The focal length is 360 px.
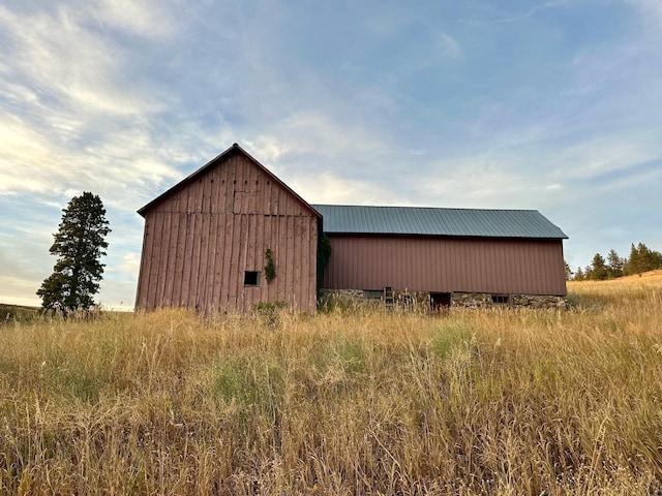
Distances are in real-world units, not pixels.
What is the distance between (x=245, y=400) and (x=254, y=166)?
1249cm

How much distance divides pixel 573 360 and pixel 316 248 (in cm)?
1108

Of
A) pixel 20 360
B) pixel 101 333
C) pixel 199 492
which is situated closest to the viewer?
pixel 199 492

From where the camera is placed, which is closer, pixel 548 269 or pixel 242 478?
pixel 242 478

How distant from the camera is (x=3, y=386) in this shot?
14.5ft

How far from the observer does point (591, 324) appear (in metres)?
7.73

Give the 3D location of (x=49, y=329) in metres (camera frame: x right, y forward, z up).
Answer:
(-5.77, 7.46, -1.66)

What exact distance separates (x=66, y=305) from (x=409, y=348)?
18.2 m

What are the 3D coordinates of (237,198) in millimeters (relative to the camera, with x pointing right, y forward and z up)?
(-3855, 14992, 2023)

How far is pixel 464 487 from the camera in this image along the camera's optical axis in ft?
8.76

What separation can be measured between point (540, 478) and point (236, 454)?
2461 mm

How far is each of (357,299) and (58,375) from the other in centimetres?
1554

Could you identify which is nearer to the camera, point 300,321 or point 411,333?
point 411,333

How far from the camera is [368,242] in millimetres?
20484

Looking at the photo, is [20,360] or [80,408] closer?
[80,408]

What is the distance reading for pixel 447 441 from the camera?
10.3 feet

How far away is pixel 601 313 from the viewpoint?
982cm

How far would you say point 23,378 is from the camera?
482 cm

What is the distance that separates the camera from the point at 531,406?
3.68 metres

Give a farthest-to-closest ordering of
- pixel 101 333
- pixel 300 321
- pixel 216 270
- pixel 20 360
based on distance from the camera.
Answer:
pixel 216 270 → pixel 300 321 → pixel 101 333 → pixel 20 360

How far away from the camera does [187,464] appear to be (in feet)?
9.87

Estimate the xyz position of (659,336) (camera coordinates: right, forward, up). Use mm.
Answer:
(5271, 5844, -1420)

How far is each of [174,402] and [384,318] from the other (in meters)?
5.90
